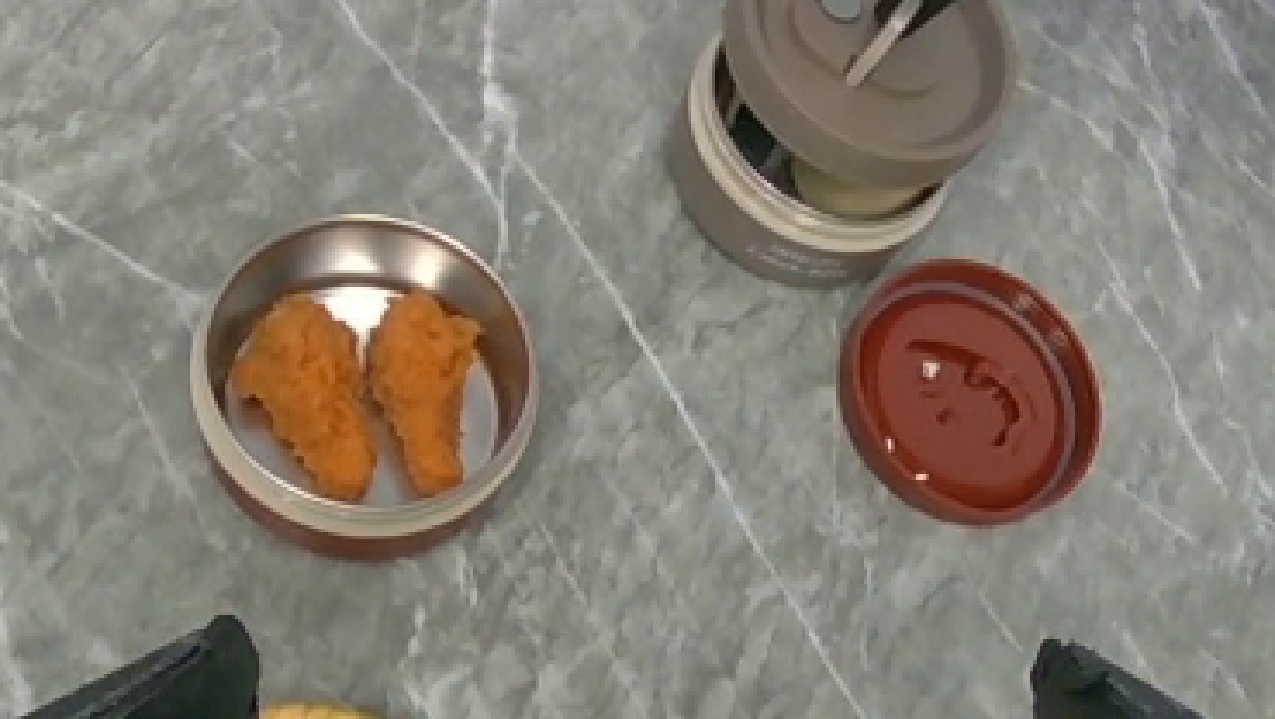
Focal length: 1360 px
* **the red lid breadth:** 116 millimeters.
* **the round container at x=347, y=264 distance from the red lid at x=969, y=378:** 264 millimeters.
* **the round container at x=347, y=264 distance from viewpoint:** 481 millimeters.
